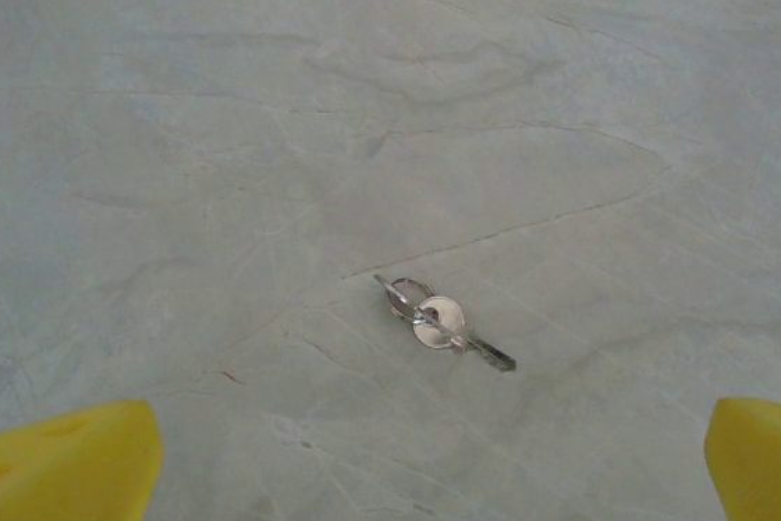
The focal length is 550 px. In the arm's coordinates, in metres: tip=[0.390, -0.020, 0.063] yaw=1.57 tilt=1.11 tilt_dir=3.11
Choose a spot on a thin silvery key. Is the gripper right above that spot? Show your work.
Thin silvery key: pixel (437, 322)
Where the gripper would land: (421, 488)
Offset right in the image ≈ 0.004 m
Offset up in the image ≈ 0.043 m
Image right, in the arm's axes = (cos(yaw), sin(yaw)) = (cos(1.57), sin(1.57)) = (0.001, 1.000)
Image up, in the arm's axes = (-sin(yaw), cos(yaw)) = (-1.000, 0.001)
Move = offset right × image right + offset up × image up = 0.004 × (0.001, 1.000) + 0.043 × (-1.000, 0.001) = (-0.043, 0.004) m
Goal = tip + move = (0.390, -0.020) + (-0.043, 0.004) = (0.347, -0.016) m
Length of the move = √((-0.043)² + 0.004²) = 0.043 m
Lined up (within 0.02 m)? 0.043 ≥ 0.02, so no
